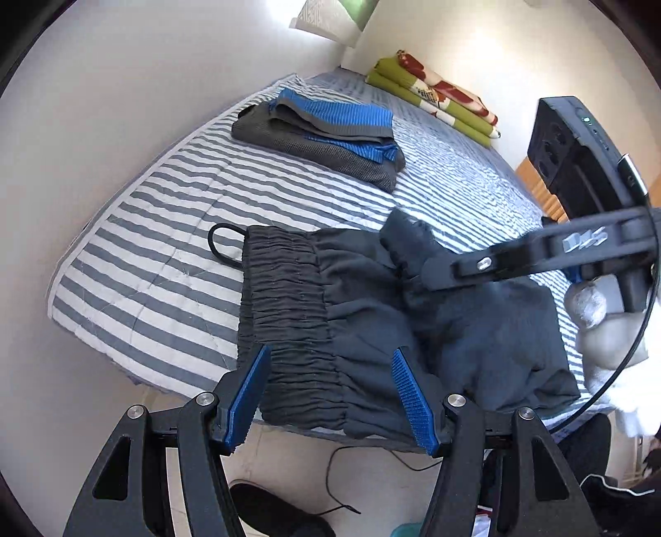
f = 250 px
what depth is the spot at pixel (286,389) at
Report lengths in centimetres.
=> It's roughly 15.4 centimetres from the lens.
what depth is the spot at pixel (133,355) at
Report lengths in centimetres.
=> It's roughly 16.4 centimetres from the lens.
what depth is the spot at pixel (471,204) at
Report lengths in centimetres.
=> It's roughly 49.5 centimetres from the lens.
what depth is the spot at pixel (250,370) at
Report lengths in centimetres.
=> It's roughly 9.1 centimetres from the lens.
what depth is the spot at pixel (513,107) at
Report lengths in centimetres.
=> It's roughly 120.1 centimetres from the lens.
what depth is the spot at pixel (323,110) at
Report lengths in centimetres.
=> It's roughly 37.0 centimetres from the lens.
